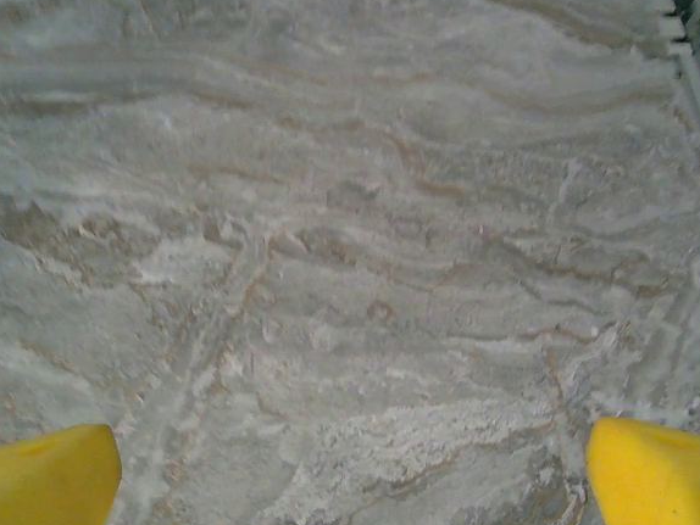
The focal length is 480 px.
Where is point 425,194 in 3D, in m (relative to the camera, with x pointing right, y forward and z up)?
(0.048, 0.305, 0.044)

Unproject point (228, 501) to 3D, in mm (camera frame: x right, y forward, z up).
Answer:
(-60, 232, -118)

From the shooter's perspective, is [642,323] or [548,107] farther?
[548,107]

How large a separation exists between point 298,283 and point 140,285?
9.1 centimetres

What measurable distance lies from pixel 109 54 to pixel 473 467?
0.362 meters

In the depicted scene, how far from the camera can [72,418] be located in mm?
244

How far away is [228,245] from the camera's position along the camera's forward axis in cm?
28.5

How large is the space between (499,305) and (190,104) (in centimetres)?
24.2

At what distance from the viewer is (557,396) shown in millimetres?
258

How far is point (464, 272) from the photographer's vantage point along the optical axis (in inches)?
11.19

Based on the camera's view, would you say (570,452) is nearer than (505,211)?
Yes

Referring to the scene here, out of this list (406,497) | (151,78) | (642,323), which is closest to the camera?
(406,497)

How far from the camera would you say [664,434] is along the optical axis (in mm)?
82

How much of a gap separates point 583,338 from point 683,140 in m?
0.172

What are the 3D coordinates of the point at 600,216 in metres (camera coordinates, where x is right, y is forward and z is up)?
(0.160, 0.303, 0.030)

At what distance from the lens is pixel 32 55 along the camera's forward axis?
1.107ft

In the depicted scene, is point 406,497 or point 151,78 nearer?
point 406,497

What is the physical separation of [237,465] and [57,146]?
0.766ft

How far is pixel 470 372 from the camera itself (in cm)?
26.1

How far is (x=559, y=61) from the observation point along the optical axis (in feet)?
1.160

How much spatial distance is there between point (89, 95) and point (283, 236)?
17.5 cm

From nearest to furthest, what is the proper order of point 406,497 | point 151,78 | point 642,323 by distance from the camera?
point 406,497
point 642,323
point 151,78

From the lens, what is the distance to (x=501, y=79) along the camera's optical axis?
344 millimetres
